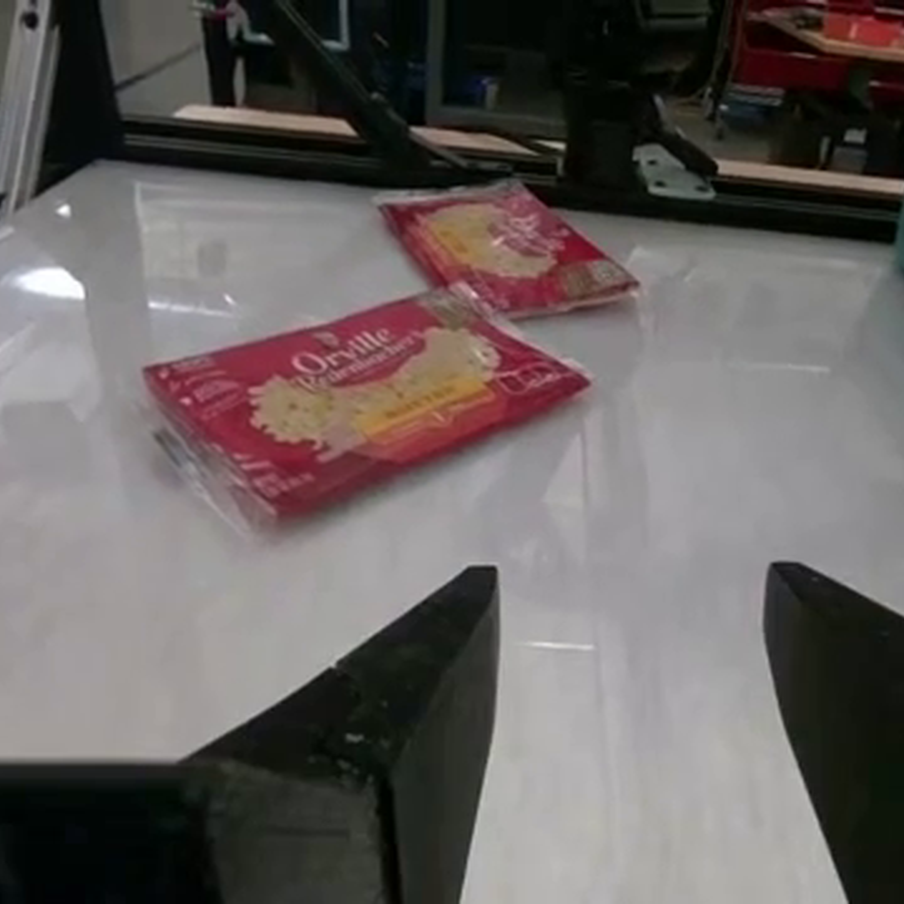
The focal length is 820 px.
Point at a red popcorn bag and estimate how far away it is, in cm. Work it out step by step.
Pixel: (305, 413)
Edge pixels: (171, 453), (545, 354)
Span in pixels = √((545 − 171)² + (453 − 354)²) = 387 px
Physical span ≈ 16.4 cm
Depth = focal length × physical span ÷ span in pixels = 820 × 16.4 ÷ 387 = 34.7 cm
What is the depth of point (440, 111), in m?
2.61
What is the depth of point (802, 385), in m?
0.41
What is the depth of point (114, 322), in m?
0.38
